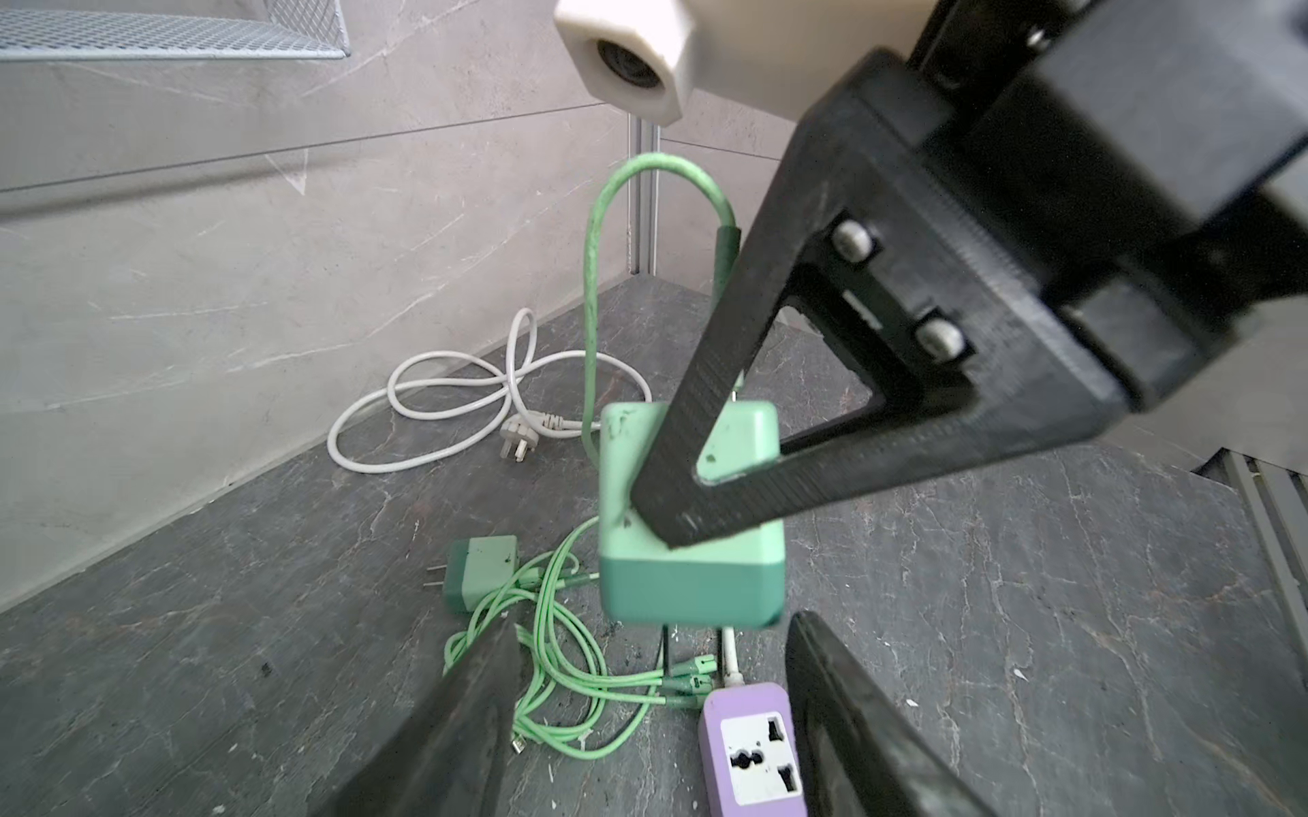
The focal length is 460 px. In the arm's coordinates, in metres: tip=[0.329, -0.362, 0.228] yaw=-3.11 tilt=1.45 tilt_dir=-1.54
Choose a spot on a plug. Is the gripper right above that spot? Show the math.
Plug: pixel (690, 572)
Going straight down, the gripper lands: below the image
Gap right in the image ≈ 0.008 m
Gap up in the image ≈ 0.010 m
Image right, in the arm's axes = (cos(yaw), sin(yaw)) = (cos(-3.11), sin(-3.11)) = (-1.000, -0.032)
Image up, in the arm's axes = (-sin(yaw), cos(yaw)) = (0.032, -1.000)
Move = gap right · image right + gap up · image up = 0.008 · (-1.000, -0.032) + 0.010 · (0.032, -1.000) = (-0.008, -0.010) m
Goal = tip + move = (0.329, -0.362) + (-0.008, -0.010) = (0.321, -0.372) m
Length of the move = √((-0.008)² + (-0.010)²) = 0.013 m
Lined up (within 0.02 m)? 0.013 < 0.02, so yes
